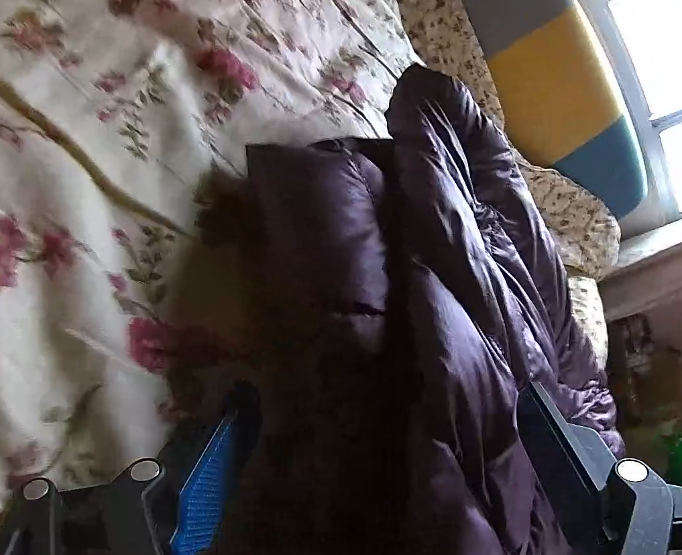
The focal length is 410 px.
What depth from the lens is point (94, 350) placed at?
8.6 centimetres

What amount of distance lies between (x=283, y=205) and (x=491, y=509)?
0.376ft

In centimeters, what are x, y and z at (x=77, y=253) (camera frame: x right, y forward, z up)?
(-7.0, 9.3, 0.6)

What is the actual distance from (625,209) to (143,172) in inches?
59.99

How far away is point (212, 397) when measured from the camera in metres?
0.112

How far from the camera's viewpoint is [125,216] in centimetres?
10.9

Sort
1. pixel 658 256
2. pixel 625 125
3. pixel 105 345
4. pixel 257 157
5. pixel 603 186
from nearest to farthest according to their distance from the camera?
pixel 105 345
pixel 257 157
pixel 625 125
pixel 603 186
pixel 658 256

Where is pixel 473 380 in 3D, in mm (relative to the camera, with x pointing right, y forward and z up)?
(37, 108, -29)

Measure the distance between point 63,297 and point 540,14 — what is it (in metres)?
1.145

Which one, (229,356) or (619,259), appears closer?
(229,356)

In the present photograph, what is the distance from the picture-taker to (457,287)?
0.430 feet

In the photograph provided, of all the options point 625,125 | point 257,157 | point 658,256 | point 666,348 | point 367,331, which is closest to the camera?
point 367,331

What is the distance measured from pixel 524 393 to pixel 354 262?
0.061 metres

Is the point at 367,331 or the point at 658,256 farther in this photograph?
the point at 658,256

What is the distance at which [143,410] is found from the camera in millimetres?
93

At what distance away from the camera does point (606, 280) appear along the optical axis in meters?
1.486

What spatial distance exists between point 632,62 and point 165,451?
66.84 inches

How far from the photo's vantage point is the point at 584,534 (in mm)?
61

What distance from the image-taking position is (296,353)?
0.119 meters

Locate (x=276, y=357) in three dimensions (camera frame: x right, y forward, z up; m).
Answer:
(-0.021, 0.134, -0.026)

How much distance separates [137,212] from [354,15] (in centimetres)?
29.8

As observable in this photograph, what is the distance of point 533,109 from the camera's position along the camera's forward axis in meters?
0.972
